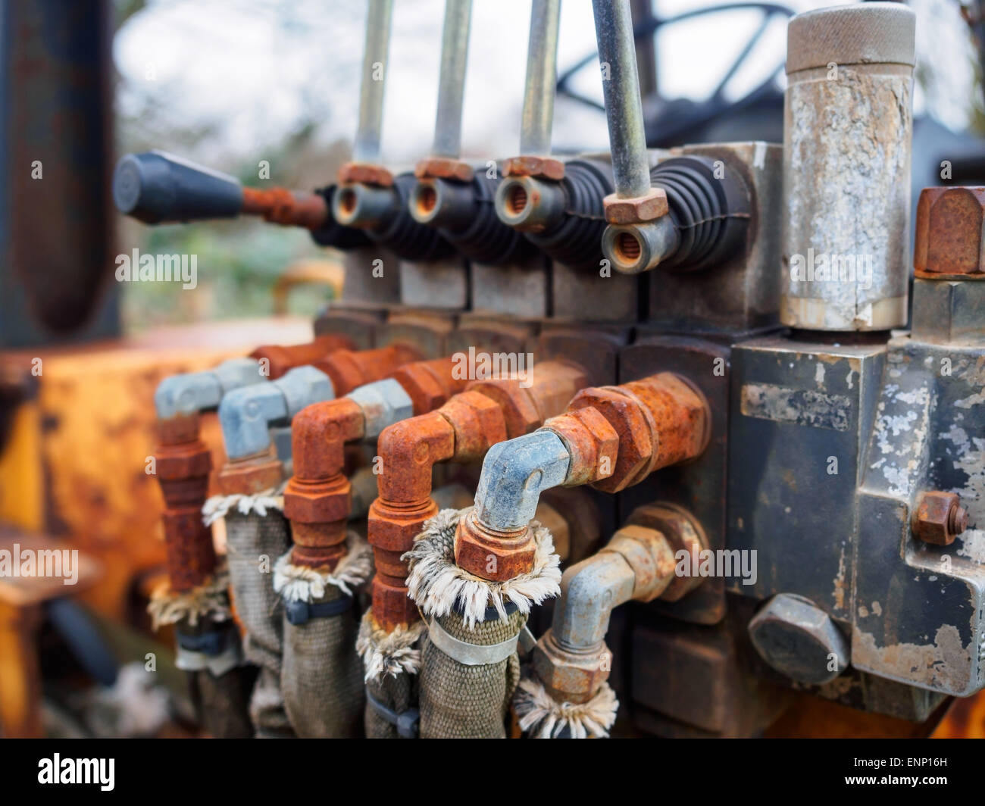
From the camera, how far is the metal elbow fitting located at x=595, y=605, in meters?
Maybe 0.500 m.
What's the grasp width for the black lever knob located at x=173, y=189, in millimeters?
Looks like 29 mm.
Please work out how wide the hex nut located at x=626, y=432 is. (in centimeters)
roughly 3.6 cm
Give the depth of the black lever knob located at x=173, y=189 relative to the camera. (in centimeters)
Estimated at 59.0 cm.
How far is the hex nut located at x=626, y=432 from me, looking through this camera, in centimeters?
The camera is 49.4 cm from the hex nut located at x=626, y=432.
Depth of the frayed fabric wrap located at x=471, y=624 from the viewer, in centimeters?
About 46.9 cm from the camera.
